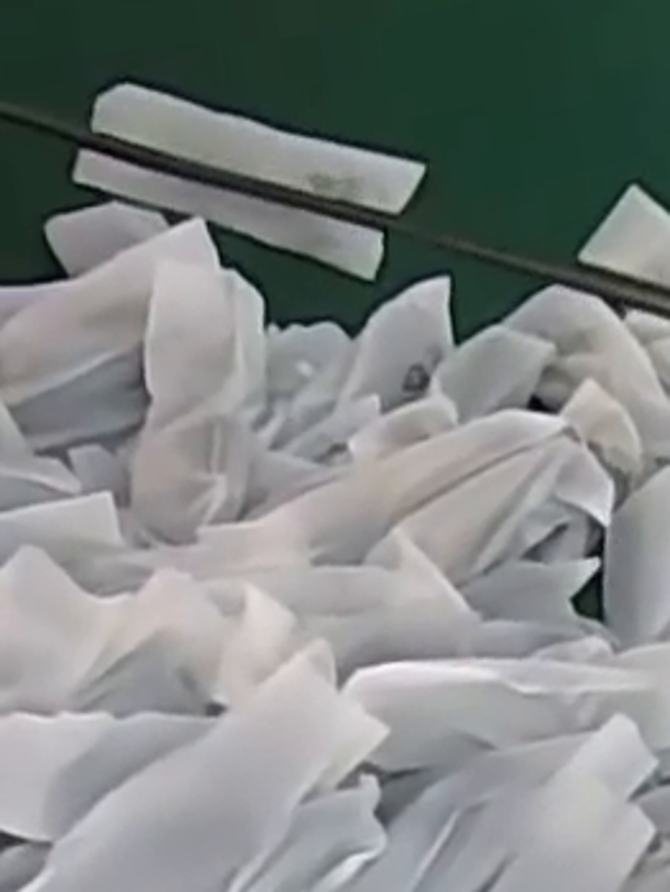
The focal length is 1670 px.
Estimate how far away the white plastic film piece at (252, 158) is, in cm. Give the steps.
Endpoints: (91, 105), (407, 204)
Actual size ~ 16.0 cm
Size in the image = sqrt((407 - 91)**2 + (204 - 105)**2) = 331 px
Distance from the camera = focal length * actual size / size in the image = 1670 * 16.0 / 331 = 80.7 cm
